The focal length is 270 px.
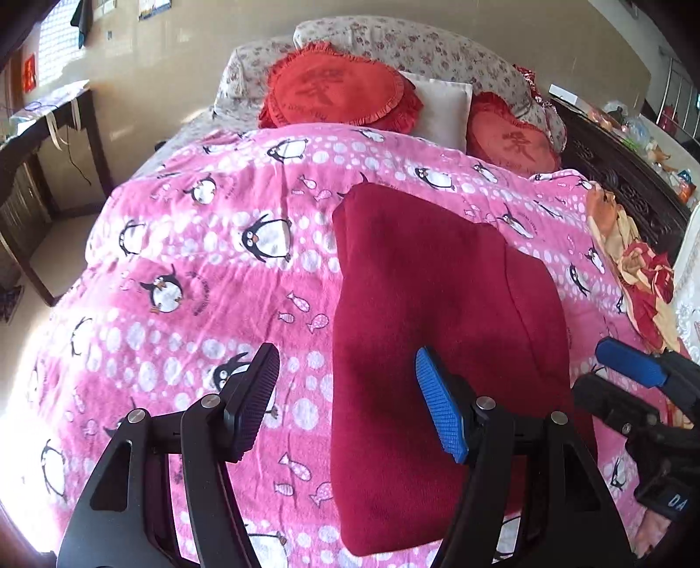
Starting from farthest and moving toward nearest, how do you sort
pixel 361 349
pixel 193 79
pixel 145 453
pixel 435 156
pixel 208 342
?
pixel 193 79
pixel 435 156
pixel 208 342
pixel 361 349
pixel 145 453

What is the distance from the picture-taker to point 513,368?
0.151m

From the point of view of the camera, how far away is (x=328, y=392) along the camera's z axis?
0.644 ft

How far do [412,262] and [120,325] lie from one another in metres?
0.251

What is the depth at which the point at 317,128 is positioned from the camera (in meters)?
0.332

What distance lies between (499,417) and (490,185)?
34.5 centimetres

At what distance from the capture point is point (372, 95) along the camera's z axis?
1.750 feet

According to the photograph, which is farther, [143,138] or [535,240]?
[143,138]

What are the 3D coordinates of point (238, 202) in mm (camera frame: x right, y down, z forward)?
(-114, -88, 260)

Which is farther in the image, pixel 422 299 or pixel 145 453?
pixel 422 299

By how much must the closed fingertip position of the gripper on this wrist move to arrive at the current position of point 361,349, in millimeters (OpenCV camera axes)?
(9, 1, 20)

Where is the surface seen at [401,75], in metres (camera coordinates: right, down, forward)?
(0.143, -0.543, 0.529)

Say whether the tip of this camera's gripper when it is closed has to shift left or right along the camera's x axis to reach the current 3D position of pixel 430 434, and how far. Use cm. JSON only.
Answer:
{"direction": "right", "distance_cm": 4.5}

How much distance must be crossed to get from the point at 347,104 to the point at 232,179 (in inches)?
16.93

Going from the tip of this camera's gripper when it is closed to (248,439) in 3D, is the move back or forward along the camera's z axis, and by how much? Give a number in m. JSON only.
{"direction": "back", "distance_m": 0.058}

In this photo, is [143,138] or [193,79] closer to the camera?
[193,79]

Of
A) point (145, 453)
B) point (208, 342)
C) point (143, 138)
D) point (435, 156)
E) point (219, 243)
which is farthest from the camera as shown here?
point (143, 138)

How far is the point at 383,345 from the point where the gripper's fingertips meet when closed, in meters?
0.028

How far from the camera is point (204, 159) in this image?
1.271 ft

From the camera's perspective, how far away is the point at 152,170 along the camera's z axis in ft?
1.472

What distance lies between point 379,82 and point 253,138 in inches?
15.24

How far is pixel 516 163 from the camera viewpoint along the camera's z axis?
66.5cm

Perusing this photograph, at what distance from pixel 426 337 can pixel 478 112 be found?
90.2 centimetres

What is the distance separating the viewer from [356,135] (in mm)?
328

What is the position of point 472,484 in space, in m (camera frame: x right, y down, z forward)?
(0.030, 0.047, 0.046)

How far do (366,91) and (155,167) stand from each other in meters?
0.528

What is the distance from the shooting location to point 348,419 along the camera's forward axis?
13.5 cm
